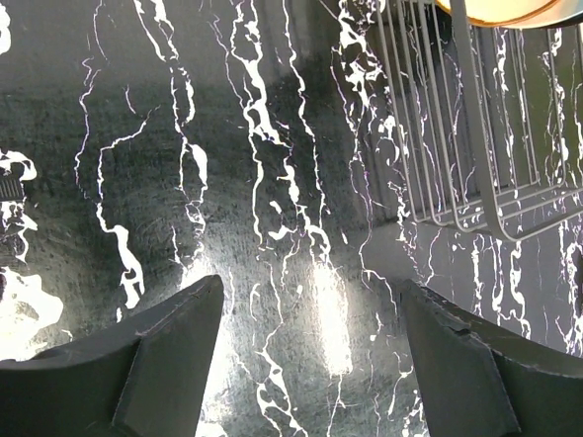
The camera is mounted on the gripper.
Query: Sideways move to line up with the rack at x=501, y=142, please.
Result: 215 millimetres to the right
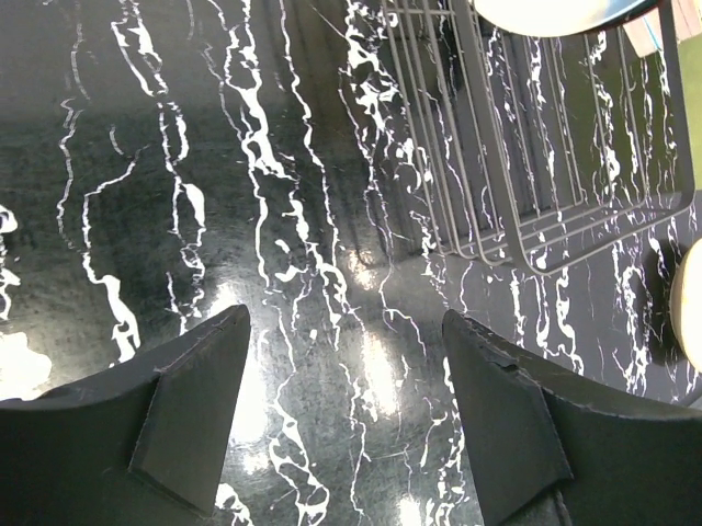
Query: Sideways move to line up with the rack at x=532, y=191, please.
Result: 187 millimetres to the right
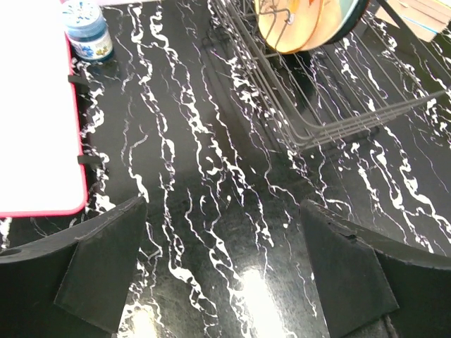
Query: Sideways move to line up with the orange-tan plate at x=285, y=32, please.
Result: 103 millimetres to the right
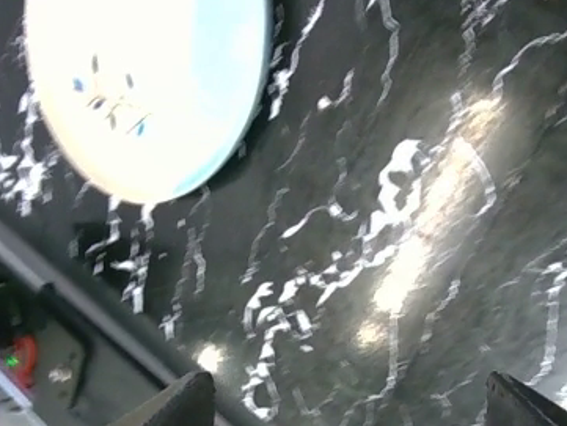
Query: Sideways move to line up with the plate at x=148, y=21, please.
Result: 126 millimetres to the left
